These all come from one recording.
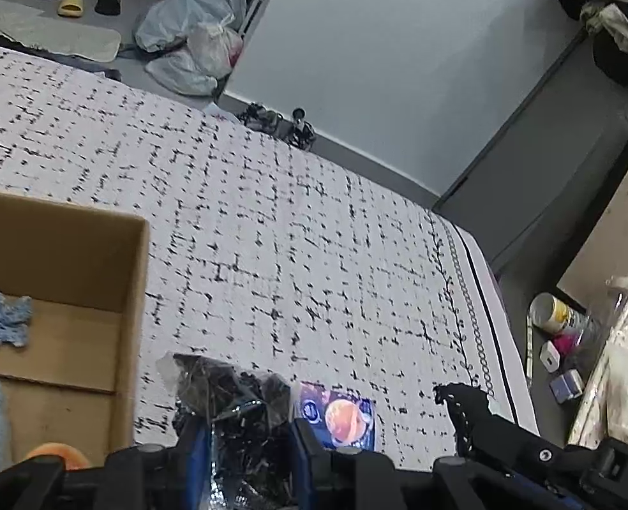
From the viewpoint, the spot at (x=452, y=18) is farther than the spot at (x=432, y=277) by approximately 0.734 metres.
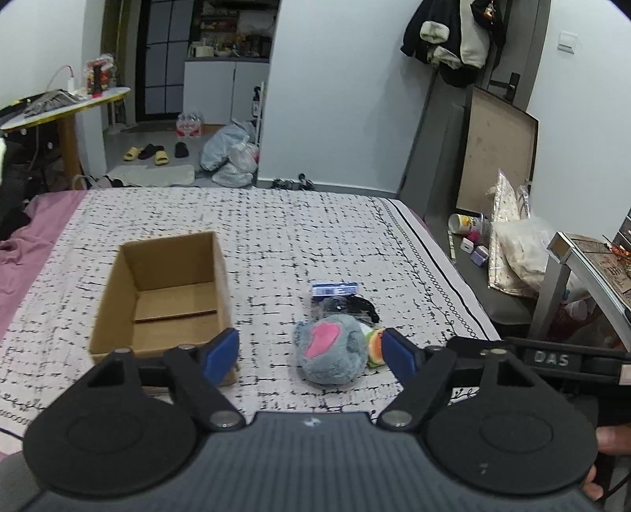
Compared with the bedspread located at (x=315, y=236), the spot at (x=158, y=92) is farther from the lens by 1.894 metres.
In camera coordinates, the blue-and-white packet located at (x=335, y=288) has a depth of 0.451 metres.
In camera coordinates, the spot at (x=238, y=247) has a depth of 0.565 metres.
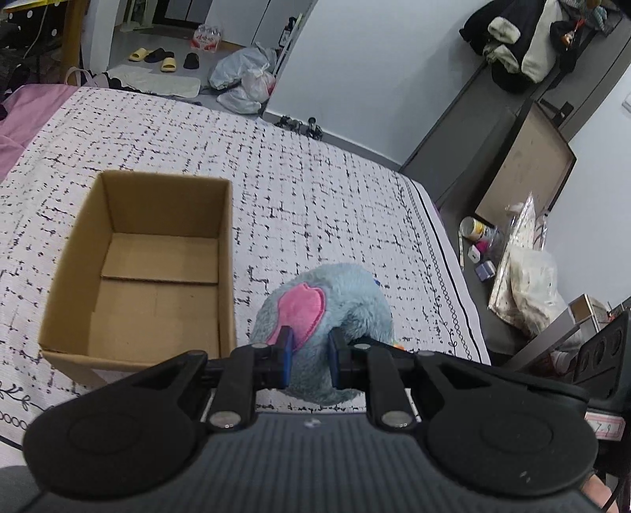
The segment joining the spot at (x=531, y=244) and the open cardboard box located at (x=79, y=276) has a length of 0.948 metres.
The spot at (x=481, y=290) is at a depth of 0.640 metres.
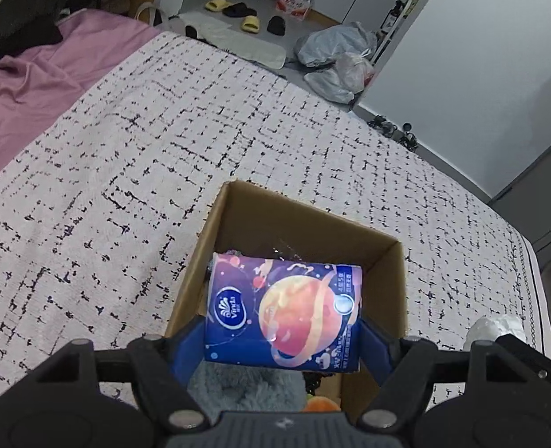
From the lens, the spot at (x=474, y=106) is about 1.256 metres away.
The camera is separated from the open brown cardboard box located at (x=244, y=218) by 0.274 metres.
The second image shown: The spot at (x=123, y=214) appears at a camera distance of 0.598 metres.
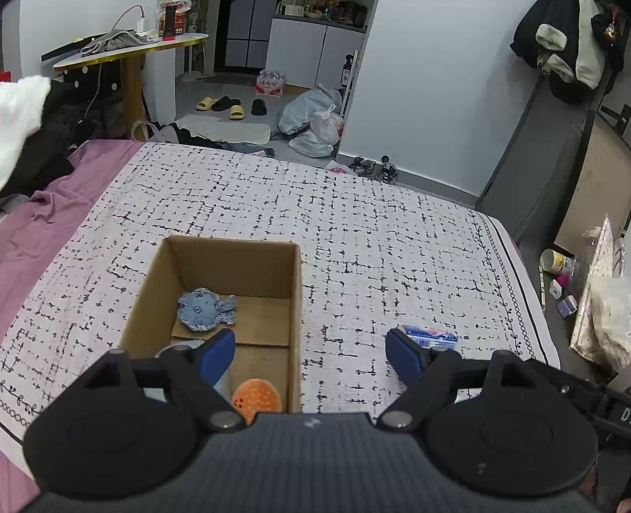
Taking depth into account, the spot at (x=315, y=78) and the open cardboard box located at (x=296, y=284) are 2.586 metres apart.
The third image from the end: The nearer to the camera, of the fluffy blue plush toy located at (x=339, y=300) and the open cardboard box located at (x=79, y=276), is the fluffy blue plush toy.
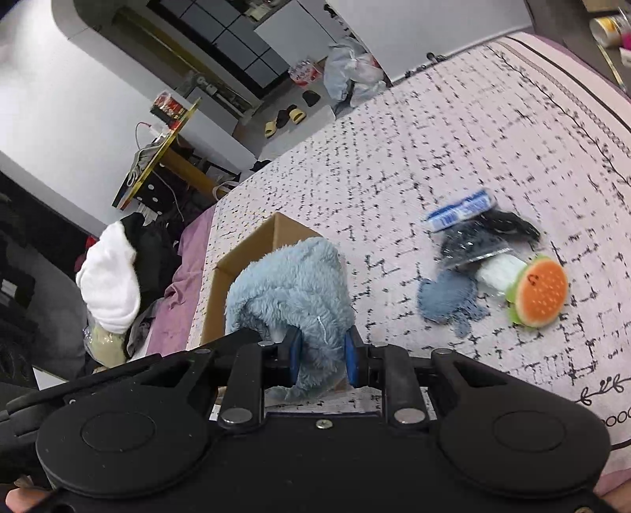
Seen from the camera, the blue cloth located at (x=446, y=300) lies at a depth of 0.260 metres.
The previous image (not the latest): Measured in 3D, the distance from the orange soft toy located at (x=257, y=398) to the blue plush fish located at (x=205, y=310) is 0.125 metres.
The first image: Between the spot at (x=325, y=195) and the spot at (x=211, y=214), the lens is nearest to the spot at (x=211, y=214).
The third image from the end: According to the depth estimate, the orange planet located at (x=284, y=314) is 0.138 metres from the camera.
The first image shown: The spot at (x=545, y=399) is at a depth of 0.631 metres.
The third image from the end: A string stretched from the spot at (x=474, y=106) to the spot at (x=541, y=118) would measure 0.364 metres.
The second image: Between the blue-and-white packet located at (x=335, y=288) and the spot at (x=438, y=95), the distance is 1.489 metres.
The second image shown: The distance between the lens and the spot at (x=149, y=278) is 0.415 metres.
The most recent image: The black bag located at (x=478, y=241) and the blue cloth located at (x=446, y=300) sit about 0.063 metres from each other.
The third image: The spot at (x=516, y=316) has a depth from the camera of 0.604 metres.
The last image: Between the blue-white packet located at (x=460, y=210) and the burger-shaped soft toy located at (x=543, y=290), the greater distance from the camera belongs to the blue-white packet.
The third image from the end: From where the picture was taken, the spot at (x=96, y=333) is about 0.227 metres away.
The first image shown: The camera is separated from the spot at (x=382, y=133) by 1.656 metres.
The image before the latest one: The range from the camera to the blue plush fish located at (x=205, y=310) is 0.319 metres.
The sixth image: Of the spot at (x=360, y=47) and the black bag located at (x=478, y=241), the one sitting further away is the spot at (x=360, y=47).
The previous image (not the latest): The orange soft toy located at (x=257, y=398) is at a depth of 0.244 metres.
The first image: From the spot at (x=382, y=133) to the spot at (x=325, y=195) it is 1.130 metres.
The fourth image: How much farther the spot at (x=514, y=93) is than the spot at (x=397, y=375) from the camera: 1.044 metres.
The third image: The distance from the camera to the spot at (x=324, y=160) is 0.603 metres.
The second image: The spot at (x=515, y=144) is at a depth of 0.775 metres.
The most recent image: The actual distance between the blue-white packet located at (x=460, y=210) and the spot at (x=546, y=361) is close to 0.166 metres.
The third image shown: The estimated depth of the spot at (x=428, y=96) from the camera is 1.345 metres.
